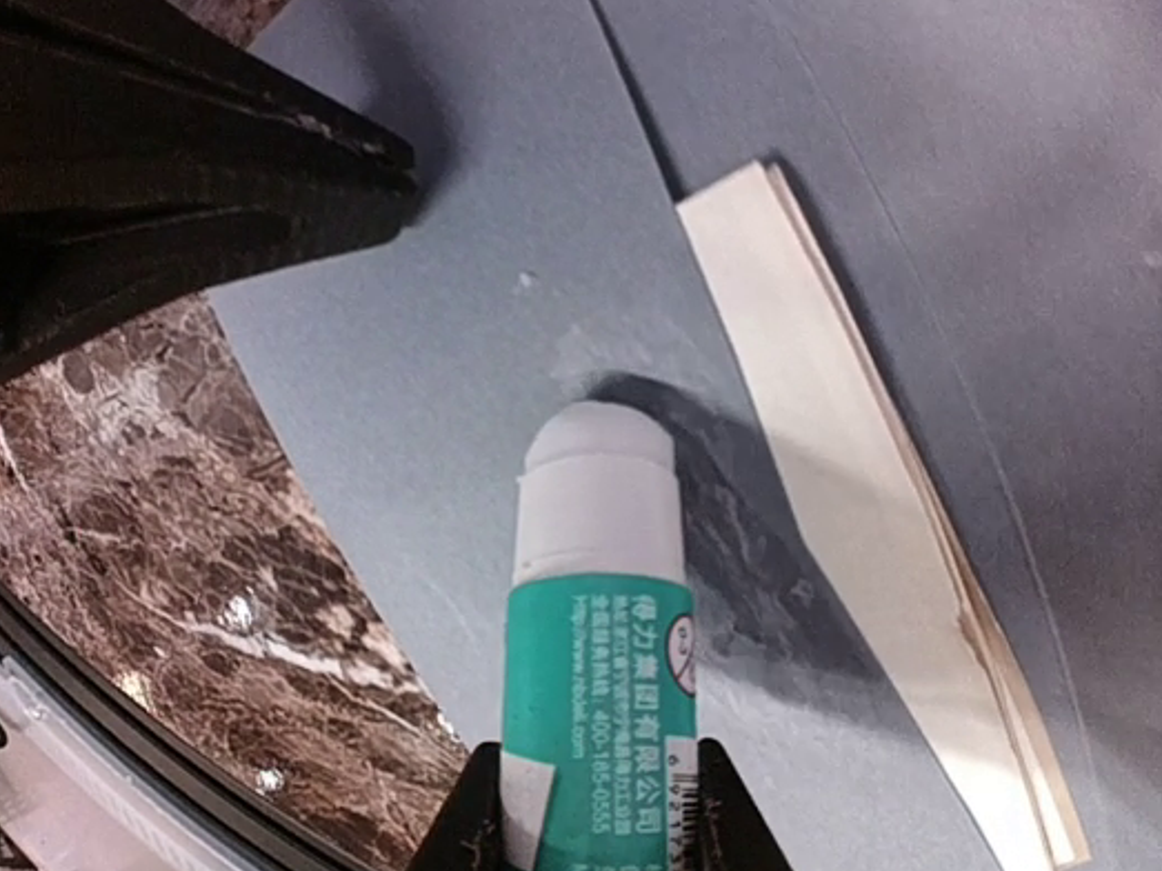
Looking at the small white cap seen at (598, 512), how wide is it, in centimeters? Looks like 2.0 cm.
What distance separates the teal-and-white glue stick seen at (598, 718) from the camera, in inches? That's 2.9 in.
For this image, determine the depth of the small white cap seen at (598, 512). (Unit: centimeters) It's about 8.9 cm away.
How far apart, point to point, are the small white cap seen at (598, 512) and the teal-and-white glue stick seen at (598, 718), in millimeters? That's roughly 24 mm.
